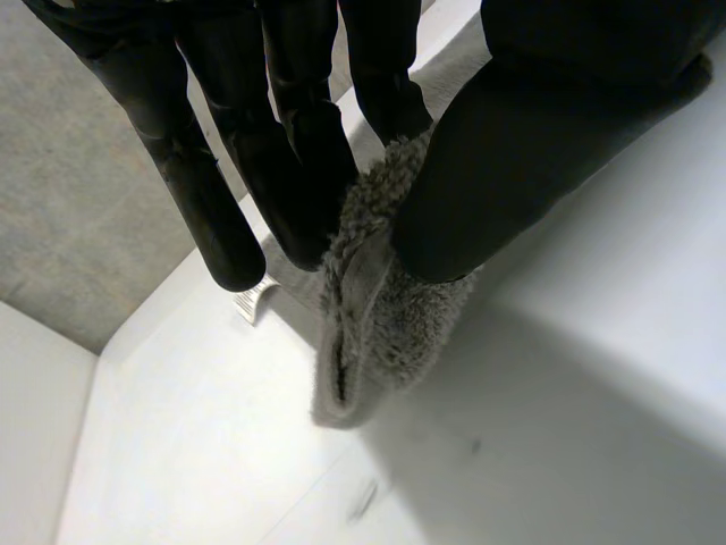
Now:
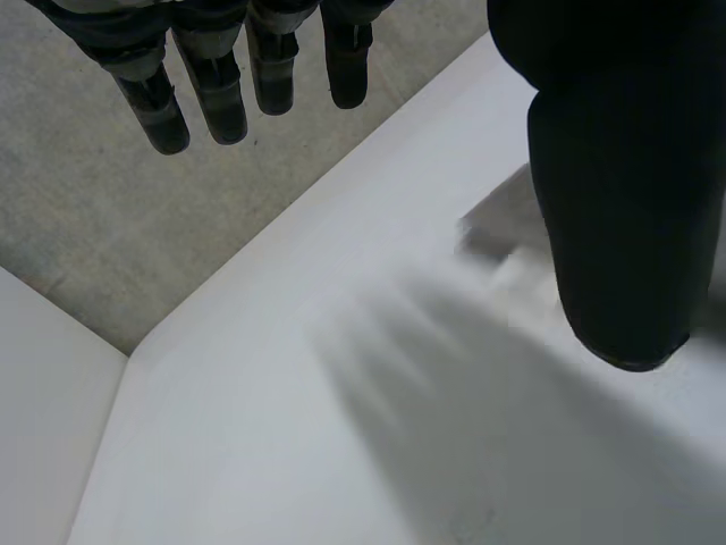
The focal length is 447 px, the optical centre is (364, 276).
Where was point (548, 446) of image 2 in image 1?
[481, 355]
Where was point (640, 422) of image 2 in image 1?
[549, 323]
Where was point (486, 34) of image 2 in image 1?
[423, 15]
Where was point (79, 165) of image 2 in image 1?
[28, 166]
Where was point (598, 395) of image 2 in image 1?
[519, 309]
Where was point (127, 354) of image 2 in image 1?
[97, 354]
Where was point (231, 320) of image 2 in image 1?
[200, 305]
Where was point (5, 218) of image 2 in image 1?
out of view
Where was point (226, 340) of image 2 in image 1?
[196, 323]
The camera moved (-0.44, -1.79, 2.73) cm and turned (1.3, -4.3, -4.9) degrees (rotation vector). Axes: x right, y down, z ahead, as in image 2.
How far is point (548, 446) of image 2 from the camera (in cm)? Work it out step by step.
Match in image 1: (481, 355)
Lens distortion: small
With the camera's turn undone = (481, 355) rotated by (-1.3, 4.3, 4.9) degrees = (510, 379)
Disparity in y = 379 − 446 = -67 px
Pixels from centre = 379 − 276 = 103 px
Depth = (focal length × move down − pixels from centre × move ahead) / disparity = (447 × (-1.79) − 103 × 2.73) / (-67) = (-800.13 − 281.19) / (-67) = -1081.32 / (-67) = 16.1 cm
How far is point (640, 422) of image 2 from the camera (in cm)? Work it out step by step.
Match in image 1: (549, 323)
Lens distortion: small
With the camera's turn undone = (549, 323) rotated by (-1.3, 4.3, 4.9) degrees = (585, 353)
Disparity in y = 353 − 422 = -69 px
Pixels from centre = 353 − 276 = 77 px
Depth = (focal length × move down − pixels from centre × move ahead) / disparity = (447 × (-1.79) − 77 × 2.73) / (-69) = (-800.13 − 210.21) / (-69) = -1010.34 / (-69) = 14.6 cm
